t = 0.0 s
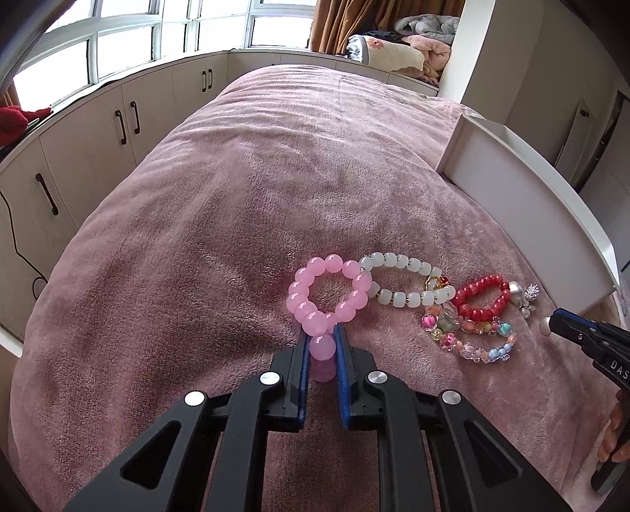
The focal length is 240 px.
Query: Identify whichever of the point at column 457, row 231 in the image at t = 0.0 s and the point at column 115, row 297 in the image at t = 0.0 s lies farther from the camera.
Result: the point at column 457, row 231 in the image at t = 0.0 s
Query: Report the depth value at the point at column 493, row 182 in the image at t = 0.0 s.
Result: about 22.6 centimetres
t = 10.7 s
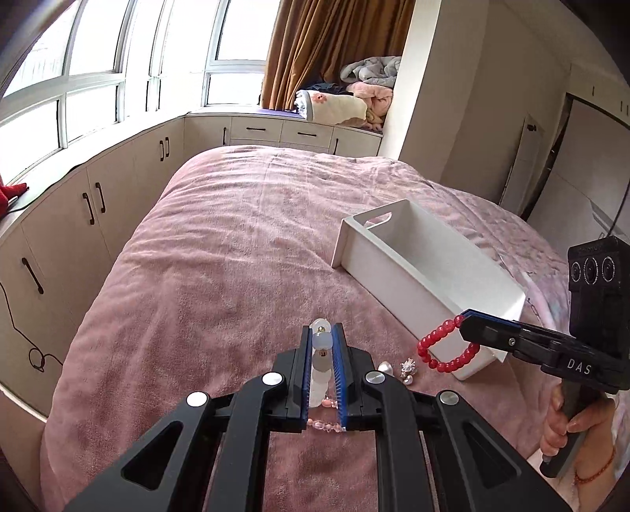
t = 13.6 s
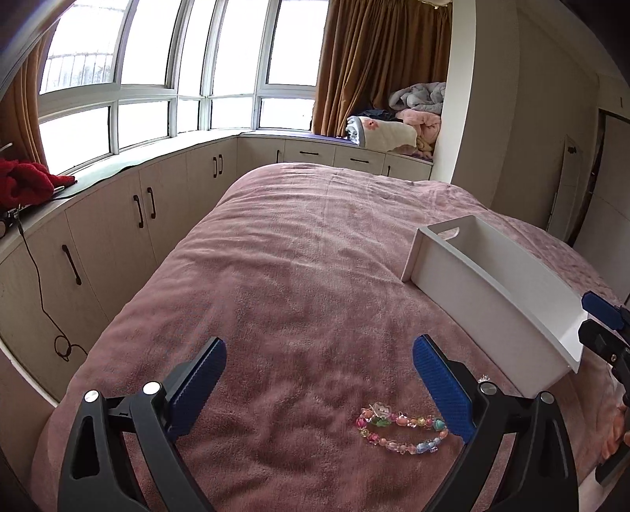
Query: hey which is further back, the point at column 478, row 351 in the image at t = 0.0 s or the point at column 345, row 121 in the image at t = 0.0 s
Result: the point at column 345, row 121 in the image at t = 0.0 s
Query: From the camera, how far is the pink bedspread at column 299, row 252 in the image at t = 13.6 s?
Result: about 37.5 centimetres
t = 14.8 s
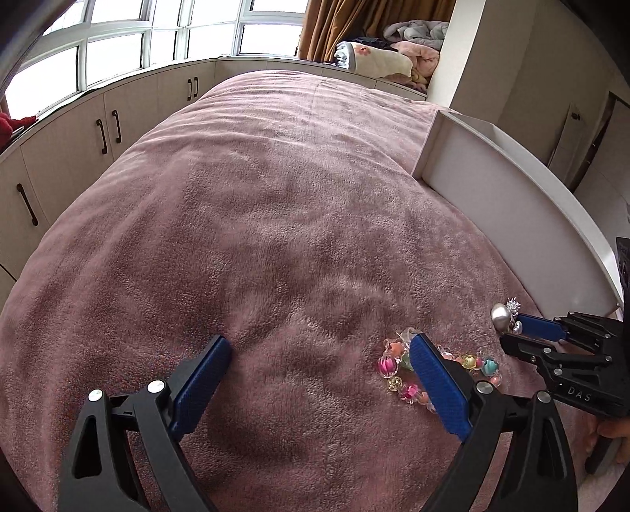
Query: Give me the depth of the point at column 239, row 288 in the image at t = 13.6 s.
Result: about 29.3 centimetres
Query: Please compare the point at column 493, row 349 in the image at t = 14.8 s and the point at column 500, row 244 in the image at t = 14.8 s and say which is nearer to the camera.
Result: the point at column 493, row 349 in the image at t = 14.8 s
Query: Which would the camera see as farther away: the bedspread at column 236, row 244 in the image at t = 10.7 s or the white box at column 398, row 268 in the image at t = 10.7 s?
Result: the bedspread
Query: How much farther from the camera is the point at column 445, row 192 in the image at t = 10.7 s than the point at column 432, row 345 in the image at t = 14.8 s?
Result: 77.2 centimetres
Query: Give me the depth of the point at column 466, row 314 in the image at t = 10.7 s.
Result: about 14.4 centimetres
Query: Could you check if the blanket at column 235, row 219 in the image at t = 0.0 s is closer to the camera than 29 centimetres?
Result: yes
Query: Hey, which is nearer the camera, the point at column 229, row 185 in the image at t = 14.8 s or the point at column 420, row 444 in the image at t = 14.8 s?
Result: the point at column 420, row 444 in the image at t = 14.8 s
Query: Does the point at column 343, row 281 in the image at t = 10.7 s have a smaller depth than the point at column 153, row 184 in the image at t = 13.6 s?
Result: yes
